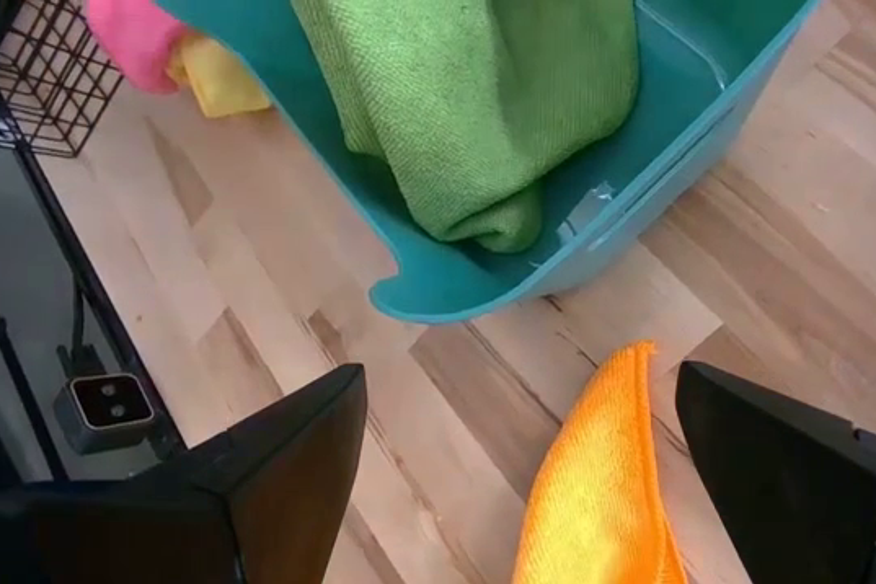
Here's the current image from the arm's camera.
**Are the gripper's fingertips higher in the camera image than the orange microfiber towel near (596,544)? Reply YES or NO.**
YES

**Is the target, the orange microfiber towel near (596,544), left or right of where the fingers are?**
right

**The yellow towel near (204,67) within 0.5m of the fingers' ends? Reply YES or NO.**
YES

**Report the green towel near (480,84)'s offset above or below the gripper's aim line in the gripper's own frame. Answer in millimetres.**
up by 61

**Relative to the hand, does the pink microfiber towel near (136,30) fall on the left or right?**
left

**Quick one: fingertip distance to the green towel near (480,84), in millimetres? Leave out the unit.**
152

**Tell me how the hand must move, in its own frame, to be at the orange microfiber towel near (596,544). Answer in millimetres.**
right by 44 / down by 140 / forward by 95

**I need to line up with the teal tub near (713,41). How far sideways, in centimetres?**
right by 9.7

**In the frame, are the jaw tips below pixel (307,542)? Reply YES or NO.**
NO

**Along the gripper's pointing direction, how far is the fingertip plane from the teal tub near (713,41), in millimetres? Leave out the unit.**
172

